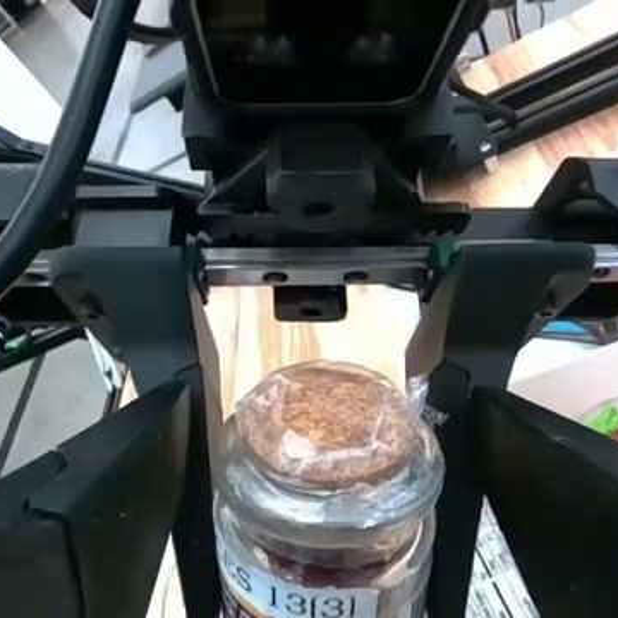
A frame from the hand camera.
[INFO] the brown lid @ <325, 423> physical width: 28mm.
